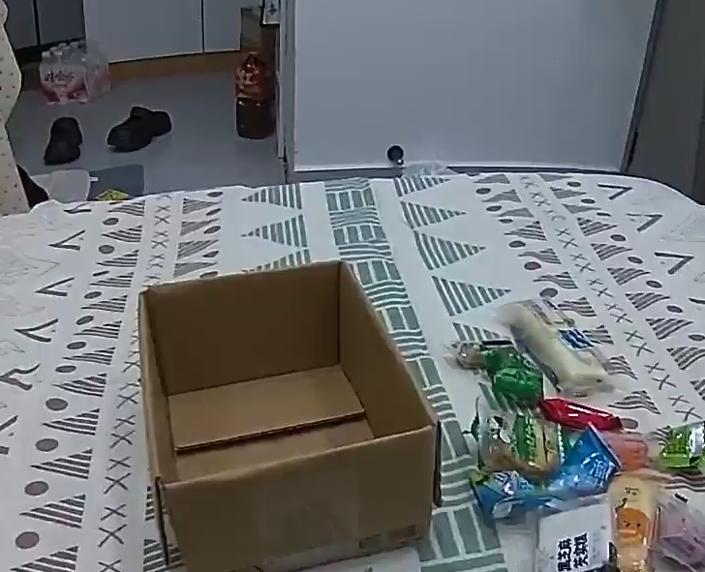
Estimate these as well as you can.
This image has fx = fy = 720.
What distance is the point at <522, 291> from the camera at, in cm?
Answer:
68.2 cm
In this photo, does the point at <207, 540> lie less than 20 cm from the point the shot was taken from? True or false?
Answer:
False
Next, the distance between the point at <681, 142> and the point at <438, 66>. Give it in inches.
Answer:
24.9 in
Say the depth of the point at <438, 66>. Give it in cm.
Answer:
175.3 cm
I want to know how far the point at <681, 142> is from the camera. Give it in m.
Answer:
1.648 m
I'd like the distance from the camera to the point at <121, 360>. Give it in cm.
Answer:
59.7 cm
